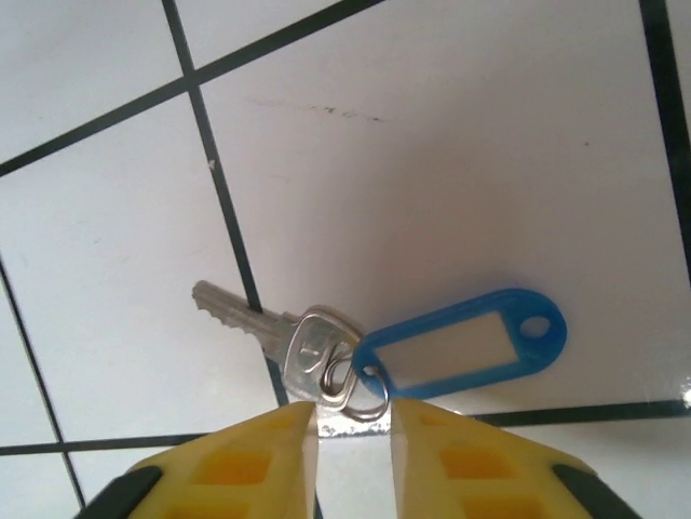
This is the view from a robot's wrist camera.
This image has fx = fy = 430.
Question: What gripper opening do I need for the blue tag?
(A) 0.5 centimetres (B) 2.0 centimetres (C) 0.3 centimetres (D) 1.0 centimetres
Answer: (B)

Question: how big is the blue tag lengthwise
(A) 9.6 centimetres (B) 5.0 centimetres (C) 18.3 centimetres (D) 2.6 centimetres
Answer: (B)

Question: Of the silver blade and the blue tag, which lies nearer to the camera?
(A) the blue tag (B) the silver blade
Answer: (A)

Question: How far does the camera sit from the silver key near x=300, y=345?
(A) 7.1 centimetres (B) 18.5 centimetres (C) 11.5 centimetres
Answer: (C)

